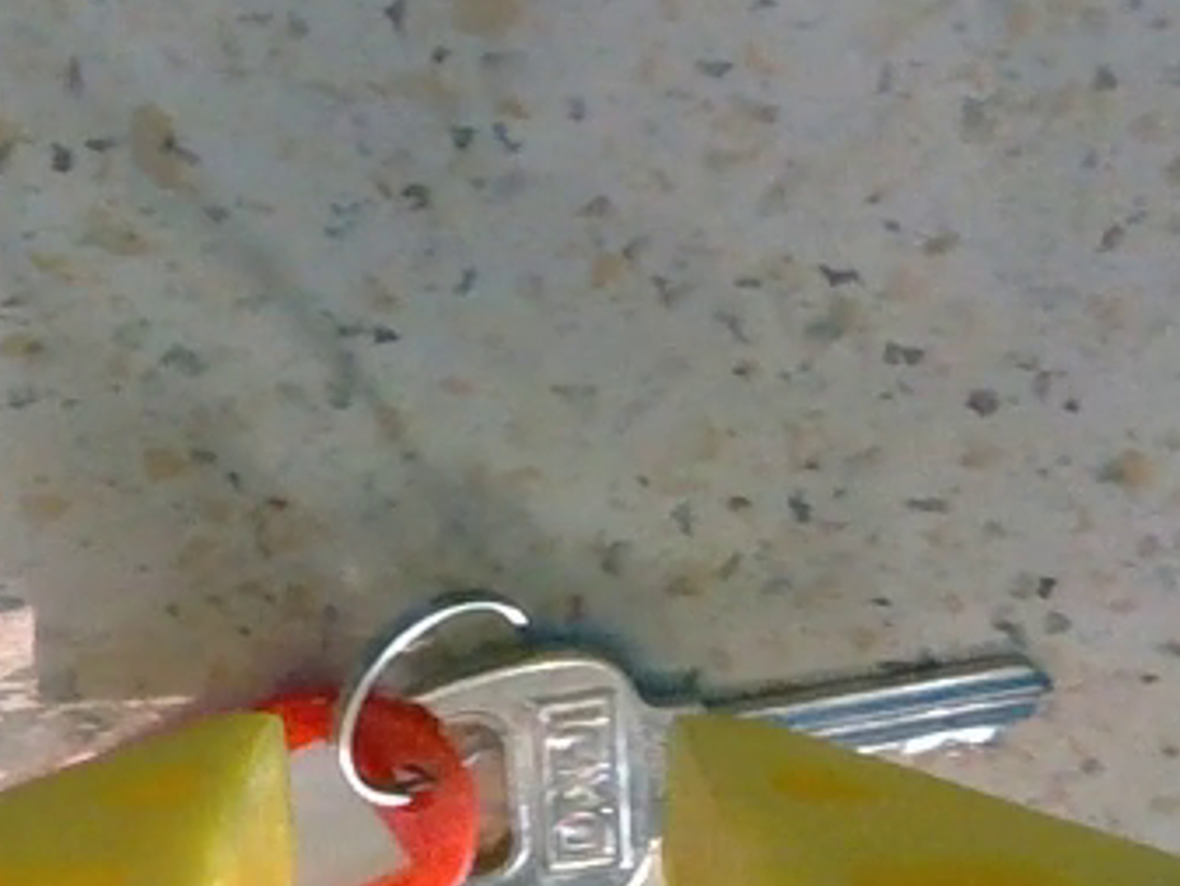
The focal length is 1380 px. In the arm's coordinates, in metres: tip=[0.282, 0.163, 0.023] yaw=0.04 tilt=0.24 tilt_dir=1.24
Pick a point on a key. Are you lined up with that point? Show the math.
Key: pixel (558, 768)
Going straight down, the gripper lands at: (461, 680)
Gap right in the image ~ 0.008 m
Gap up in the image ~ -0.008 m
Image right, in the arm's axes = (cos(yaw), sin(yaw)) = (cos(0.04), sin(0.04)) = (0.999, 0.040)
Image up, in the arm's axes = (-sin(yaw), cos(yaw)) = (-0.040, 0.999)
Move = gap right * image right + gap up * image up = 0.008 * (0.999, 0.040) + (-0.008) * (-0.040, 0.999) = (0.008, -0.008) m
Goal = tip + move = (0.282, 0.163) + (0.008, -0.008) = (0.290, 0.155) m
Length of the move = sqrt(0.008**2 + (-0.008)**2) = 0.011 m
Lined up (within 0.02 m)? 0.011 < 0.02, so yes
